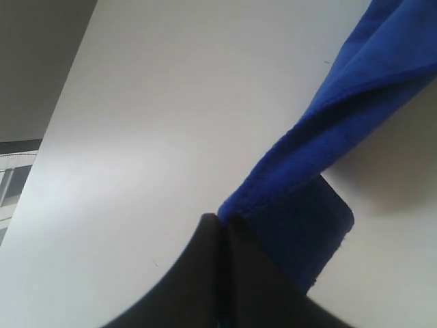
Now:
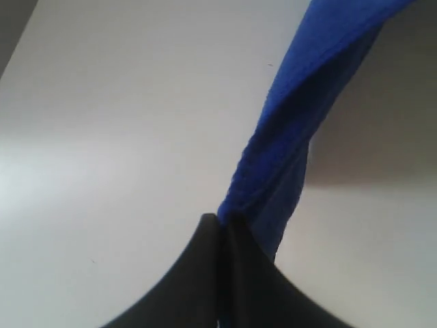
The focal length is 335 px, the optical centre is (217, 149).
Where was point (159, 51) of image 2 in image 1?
[211, 57]
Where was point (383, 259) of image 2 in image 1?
out of view
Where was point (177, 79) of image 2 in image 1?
[230, 84]
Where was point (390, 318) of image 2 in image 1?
out of view
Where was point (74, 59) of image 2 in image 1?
[128, 71]
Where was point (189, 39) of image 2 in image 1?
[241, 42]
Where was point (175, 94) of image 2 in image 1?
[229, 100]
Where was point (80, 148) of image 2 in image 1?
[138, 157]
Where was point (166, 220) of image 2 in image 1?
hidden
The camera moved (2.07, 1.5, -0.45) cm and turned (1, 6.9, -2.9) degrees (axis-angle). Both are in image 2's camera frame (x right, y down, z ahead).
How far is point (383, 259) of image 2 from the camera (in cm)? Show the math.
Match in image 1: out of view, so can't triangulate
Depth by eye ≈ 35.4 cm
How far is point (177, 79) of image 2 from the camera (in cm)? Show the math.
Match in image 1: (230, 84)
Lens distortion: small
With the camera's turn undone = (230, 84) rotated by (-1, -6.9, 2.9) degrees = (193, 90)
Disparity in x = 193 − 177 = 16 px
Pixels from centre = 193 − 217 = -24 px
Depth = (focal length × move right − pixels from centre × move ahead) ÷ disparity = (335 × 2.07 − (-24) × (-0.45)) ÷ 16 = (693.45 − 10.8) ÷ 16 = 682.65 ÷ 16 = 42.7 cm
